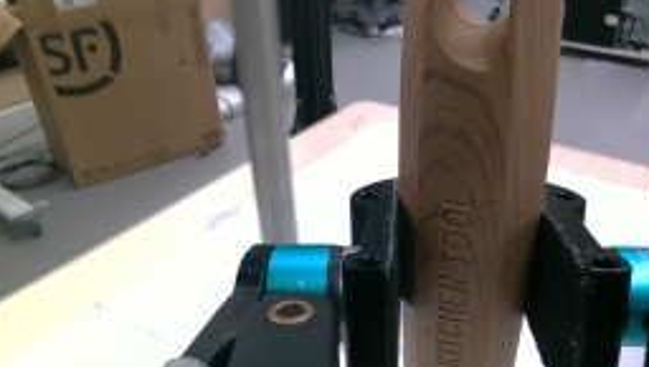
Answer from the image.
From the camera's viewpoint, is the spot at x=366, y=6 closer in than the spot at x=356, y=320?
No.

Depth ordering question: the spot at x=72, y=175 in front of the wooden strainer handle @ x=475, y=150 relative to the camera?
No.

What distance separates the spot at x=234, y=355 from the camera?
~6.4 centimetres.

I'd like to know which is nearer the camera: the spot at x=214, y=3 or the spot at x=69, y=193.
The spot at x=69, y=193.

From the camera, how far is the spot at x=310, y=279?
~8.2 centimetres.

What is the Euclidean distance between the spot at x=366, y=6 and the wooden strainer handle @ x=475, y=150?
~381.4 centimetres.

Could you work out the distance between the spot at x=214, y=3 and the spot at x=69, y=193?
~165.5 centimetres.

